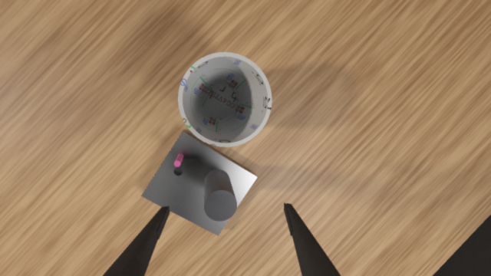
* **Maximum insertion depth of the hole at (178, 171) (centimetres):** 1.0
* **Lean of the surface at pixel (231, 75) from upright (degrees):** 8
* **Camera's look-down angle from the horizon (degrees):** 77
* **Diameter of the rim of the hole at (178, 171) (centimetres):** 0.9
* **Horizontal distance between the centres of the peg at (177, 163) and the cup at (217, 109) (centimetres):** 6.4
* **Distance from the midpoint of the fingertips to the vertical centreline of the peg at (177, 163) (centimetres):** 4.0
